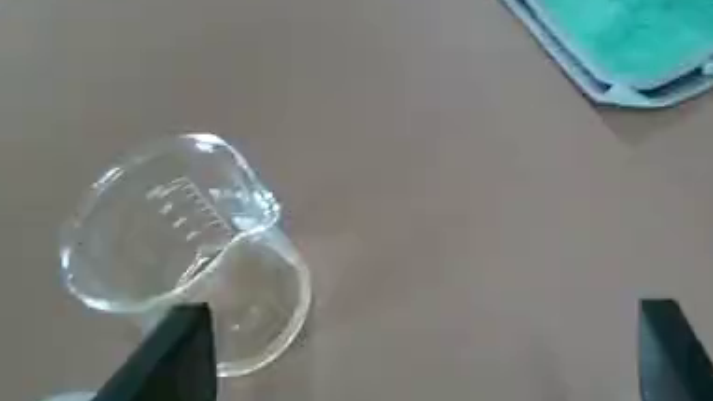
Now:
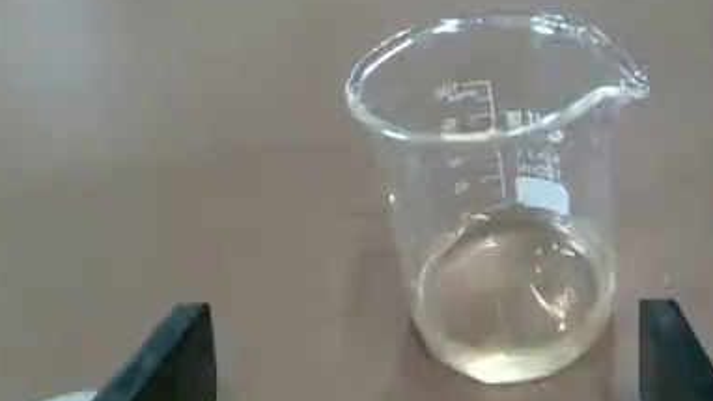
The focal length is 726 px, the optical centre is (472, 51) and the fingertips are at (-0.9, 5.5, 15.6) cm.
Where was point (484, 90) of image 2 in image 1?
[185, 182]
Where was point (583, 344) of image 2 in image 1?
[293, 332]
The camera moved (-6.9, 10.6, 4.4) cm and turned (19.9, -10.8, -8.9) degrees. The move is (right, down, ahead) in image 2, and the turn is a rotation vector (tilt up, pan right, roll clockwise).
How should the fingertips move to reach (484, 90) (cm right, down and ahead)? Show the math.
Same point in image 1: (185, 182)
Lens distortion: small
Without the rotation = (185, 182) rotated by (-19.9, 10.8, 8.9) degrees = (273, 413)
Disparity in y = 413 - 90 = 323 px
Pixels from centre = 413 - 51 = 362 px
Depth = (focal length * move down - pixels from centre * move ahead) / disparity = (726 * 10.6 - 362 * 4.4) / 323 = (7695.6 - 1592.8) / 323 = 6102.8 / 323 = 18.9 cm
Right of the camera = (x - centre x) * depth / focal length = (484 - 472) * 18.9 / 726 = 0.3 cm
Down from the camera = (y - centre y) * depth / focal length = (90 - 51) * 18.9 / 726 = 1.0 cm
Offset = (right, down, depth) - fingertips = (0.3, 1.0, 18.9) - (-0.9, 5.5, 15.6) = (1.2, -4.5, 3.3) cm
If I closed now, would that point be between the fingertips? no
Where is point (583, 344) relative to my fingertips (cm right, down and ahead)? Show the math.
Same point in image 1: (293, 332)
Lens distortion: small
Without the rotation = (293, 332) rotated by (-19.9, 10.8, 8.9) degrees = (341, 633)
Disparity in y = 633 - 344 = 289 px
Pixels from centre = 633 - 51 = 582 px
Depth = (focal length * move down - pixels from centre * move ahead) / disparity = (726 * 10.6 - 582 * 4.4) / 289 = (7695.6 - 2560.8) / 289 = 5134.8 / 289 = 17.8 cm
Right of the camera = (x - centre x) * depth / focal length = (583 - 472) * 17.8 / 726 = 2.7 cm
Down from the camera = (y - centre y) * depth / focal length = (344 - 51) * 17.8 / 726 = 7.2 cm
Offset = (right, down, depth) - fingertips = (2.7, 7.2, 17.8) - (-0.9, 5.5, 15.6) = (3.6, 1.7, 2.2) cm
If I closed now, would that point be between the fingertips? no
